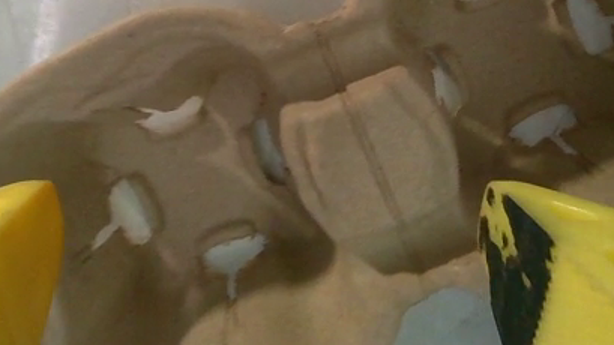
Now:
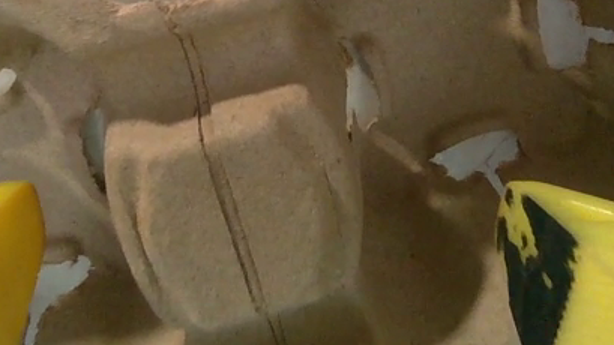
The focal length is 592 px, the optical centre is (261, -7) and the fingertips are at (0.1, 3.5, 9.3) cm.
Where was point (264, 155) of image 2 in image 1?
[385, 109]
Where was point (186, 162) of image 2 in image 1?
[336, 118]
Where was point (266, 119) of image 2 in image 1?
[382, 86]
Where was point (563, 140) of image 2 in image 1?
[611, 108]
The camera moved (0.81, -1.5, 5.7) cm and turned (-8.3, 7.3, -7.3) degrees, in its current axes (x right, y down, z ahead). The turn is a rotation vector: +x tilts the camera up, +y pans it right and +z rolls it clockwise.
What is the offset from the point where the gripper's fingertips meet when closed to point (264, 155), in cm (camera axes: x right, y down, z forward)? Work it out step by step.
In image 1: (385, 109)
Lens distortion: small
Without the rotation = (385, 109) rotated by (8.3, -7.3, 7.3) degrees = (297, 30)
Shift in y = 30 − 155 = -125 px
Pixels from centre = 30 − (-7) = 37 px
Depth = (focal length × move down − pixels from centre × move ahead) ÷ shift = (592 × (-1.5) − 37 × 5.7) ÷ (-125) = (-888 − 210.9) ÷ (-125) = -1098.9 ÷ (-125) = 8.8 cm
Right of the camera = (x − centre x) × depth ÷ focal length = (264 − 261) × 8.8 ÷ 592 = 0.0 cm
Down from the camera = (y − centre y) × depth ÷ focal length = (155 − (-7)) × 8.8 ÷ 592 = 2.4 cm
From the fingertips = (right, down, depth) − fingertips = (0.0, 2.4, 8.8) − (0.1, 3.5, 9.3) = (-0.1, -1.1, -0.5) cm
Between the fingers? maybe
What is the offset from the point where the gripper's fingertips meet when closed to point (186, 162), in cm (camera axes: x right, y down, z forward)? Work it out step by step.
In image 1: (336, 118)
Lens distortion: small
Without the rotation = (336, 118) rotated by (8.3, -7.3, 7.3) degrees = (249, 34)
Shift in y = 34 − 162 = -128 px
Pixels from centre = 34 − (-7) = 41 px
Depth = (focal length × move down − pixels from centre × move ahead) ÷ shift = (592 × (-1.5) − 41 × 5.7) ÷ (-128) = (-888 − 233.7) ÷ (-128) = -1121.7 ÷ (-128) = 8.8 cm
Right of the camera = (x − centre x) × depth ÷ focal length = (186 − 261) × 8.8 ÷ 592 = -1.1 cm
Down from the camera = (y − centre y) × depth ÷ focal length = (162 − (-7)) × 8.8 ÷ 592 = 2.5 cm
From the fingertips = (right, down, depth) − fingertips = (-1.1, 2.5, 8.8) − (0.1, 3.5, 9.3) = (-1.2, -1.0, -0.5) cm
Between the fingers? maybe
